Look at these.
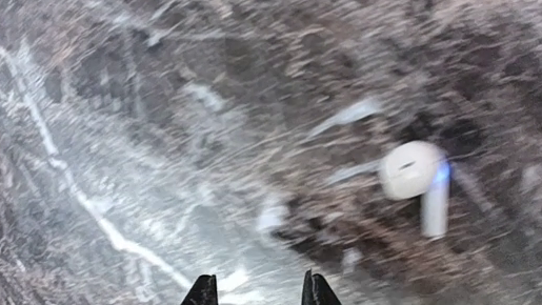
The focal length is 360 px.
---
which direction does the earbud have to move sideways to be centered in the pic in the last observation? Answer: Left.
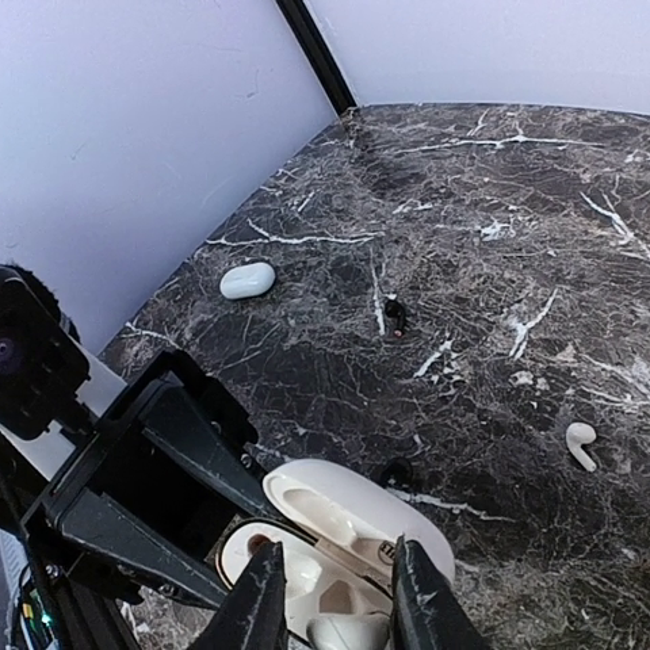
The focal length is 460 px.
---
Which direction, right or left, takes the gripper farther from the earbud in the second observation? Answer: Left.
